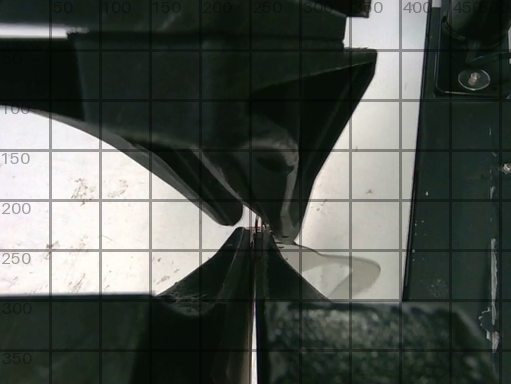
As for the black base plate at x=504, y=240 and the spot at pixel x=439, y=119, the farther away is the spot at pixel x=439, y=119.
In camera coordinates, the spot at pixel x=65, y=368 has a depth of 3.0 cm.
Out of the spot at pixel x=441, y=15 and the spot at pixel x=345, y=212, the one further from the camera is the spot at pixel x=441, y=15.
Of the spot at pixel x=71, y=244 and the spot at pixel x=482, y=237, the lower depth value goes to the spot at pixel x=482, y=237.
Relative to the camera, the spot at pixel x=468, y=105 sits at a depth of 34.8 cm.
